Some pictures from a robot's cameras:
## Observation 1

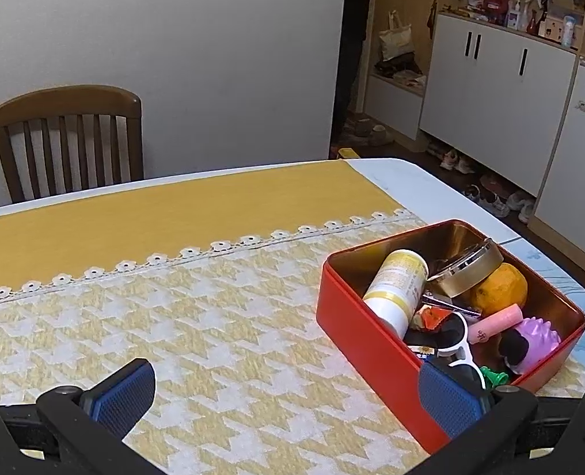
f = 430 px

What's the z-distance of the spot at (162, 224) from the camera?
~48.4 cm
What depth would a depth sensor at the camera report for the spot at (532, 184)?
~196.0 cm
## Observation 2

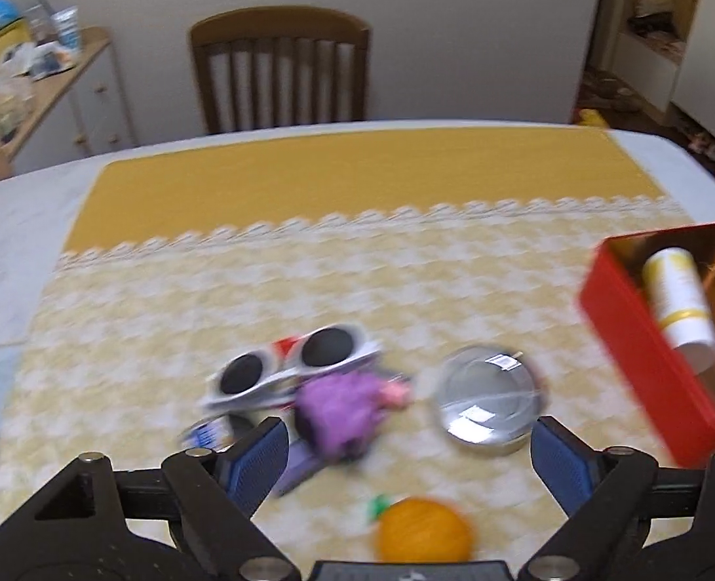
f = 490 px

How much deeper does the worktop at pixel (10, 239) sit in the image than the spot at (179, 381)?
~13.1 cm
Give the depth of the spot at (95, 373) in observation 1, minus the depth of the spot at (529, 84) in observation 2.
-93.6 cm
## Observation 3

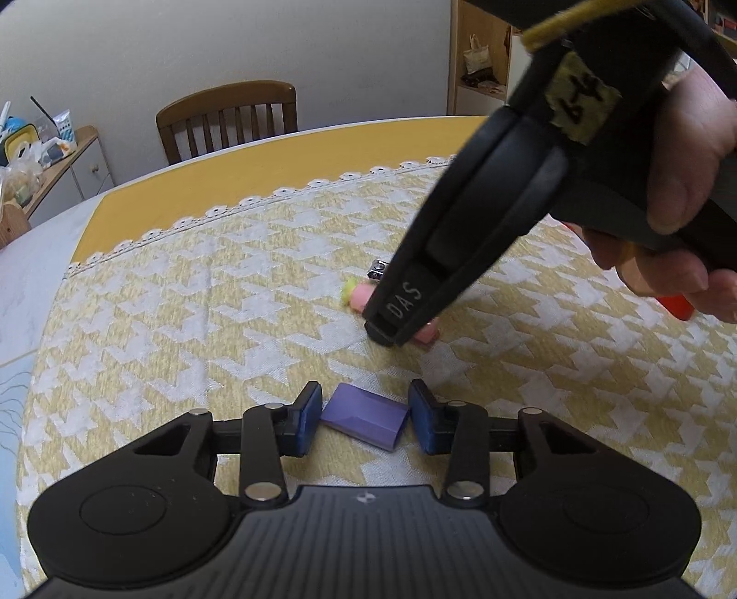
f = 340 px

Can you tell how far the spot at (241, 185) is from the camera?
~33.2 cm
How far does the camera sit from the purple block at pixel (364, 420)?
~14.3 cm
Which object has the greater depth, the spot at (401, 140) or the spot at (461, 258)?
the spot at (401, 140)
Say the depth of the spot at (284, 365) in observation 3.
~18.0 cm
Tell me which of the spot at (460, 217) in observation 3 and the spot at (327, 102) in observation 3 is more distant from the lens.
the spot at (327, 102) in observation 3
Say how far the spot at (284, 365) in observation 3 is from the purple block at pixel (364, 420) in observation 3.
~5.9 cm
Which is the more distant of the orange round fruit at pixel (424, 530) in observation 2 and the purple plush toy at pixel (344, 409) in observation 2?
the purple plush toy
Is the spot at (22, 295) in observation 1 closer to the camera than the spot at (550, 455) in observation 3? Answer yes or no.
no
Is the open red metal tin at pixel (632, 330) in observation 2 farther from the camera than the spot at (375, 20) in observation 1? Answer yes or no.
no
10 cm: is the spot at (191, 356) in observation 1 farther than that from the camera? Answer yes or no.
yes
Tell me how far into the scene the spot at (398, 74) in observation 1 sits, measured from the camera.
~285.9 cm
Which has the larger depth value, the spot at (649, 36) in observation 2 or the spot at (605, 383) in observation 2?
the spot at (649, 36) in observation 2
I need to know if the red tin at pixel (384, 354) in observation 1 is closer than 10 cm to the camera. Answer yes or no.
no
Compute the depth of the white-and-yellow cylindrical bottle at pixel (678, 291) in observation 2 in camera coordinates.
~31.3 cm
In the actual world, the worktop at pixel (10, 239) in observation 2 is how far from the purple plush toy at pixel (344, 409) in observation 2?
~46.0 cm
